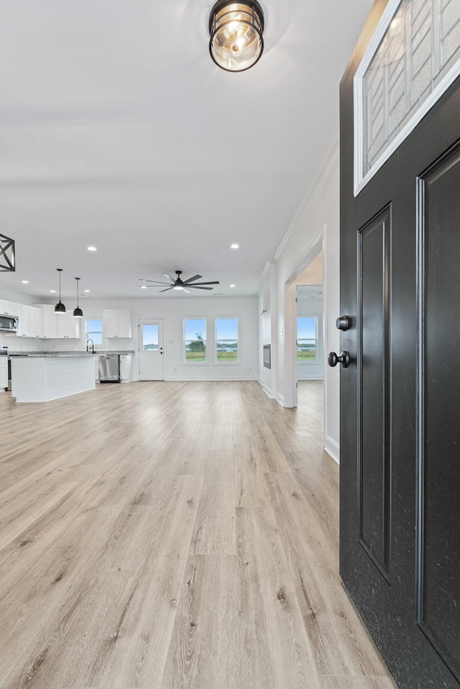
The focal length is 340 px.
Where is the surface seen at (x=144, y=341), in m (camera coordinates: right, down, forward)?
(-2.72, -0.07, 10.59)

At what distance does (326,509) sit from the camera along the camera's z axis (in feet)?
6.23

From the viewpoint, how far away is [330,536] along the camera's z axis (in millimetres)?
1620

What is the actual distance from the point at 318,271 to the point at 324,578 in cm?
603

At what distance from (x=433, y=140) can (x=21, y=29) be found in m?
2.15

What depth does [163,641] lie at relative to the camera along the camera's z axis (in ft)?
3.30

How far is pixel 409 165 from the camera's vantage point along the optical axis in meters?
0.83

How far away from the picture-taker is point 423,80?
2.82 ft

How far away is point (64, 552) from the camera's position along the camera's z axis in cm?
148

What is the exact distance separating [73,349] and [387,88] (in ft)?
35.8

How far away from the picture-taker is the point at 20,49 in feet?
6.07

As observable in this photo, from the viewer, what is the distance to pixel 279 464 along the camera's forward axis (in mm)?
2678

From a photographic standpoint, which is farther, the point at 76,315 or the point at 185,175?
the point at 76,315

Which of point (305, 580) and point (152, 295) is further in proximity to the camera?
point (152, 295)

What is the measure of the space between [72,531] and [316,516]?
1288 mm

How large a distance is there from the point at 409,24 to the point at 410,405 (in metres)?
0.99

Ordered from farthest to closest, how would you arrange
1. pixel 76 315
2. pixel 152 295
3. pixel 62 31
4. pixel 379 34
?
1. pixel 152 295
2. pixel 76 315
3. pixel 62 31
4. pixel 379 34

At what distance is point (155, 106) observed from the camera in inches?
91.6

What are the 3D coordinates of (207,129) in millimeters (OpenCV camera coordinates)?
(-174, -1626, 2598)

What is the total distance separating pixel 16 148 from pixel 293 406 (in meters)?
4.75

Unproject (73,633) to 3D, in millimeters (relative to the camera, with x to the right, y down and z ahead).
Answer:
(-501, 926, 1034)

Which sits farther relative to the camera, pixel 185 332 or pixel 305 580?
pixel 185 332

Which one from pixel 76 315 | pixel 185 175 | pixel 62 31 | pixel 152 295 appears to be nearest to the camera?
pixel 62 31
